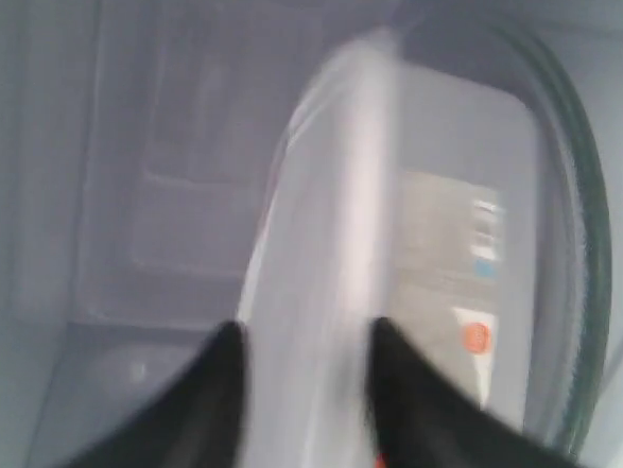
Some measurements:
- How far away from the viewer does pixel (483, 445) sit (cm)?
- approximately 6.9 cm
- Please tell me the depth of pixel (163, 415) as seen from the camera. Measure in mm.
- approximately 78 mm
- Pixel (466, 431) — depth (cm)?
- approximately 7.2 cm
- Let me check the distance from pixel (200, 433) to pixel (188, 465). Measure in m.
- approximately 0.010 m
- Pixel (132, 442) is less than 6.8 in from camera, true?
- yes
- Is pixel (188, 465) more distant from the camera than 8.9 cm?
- no
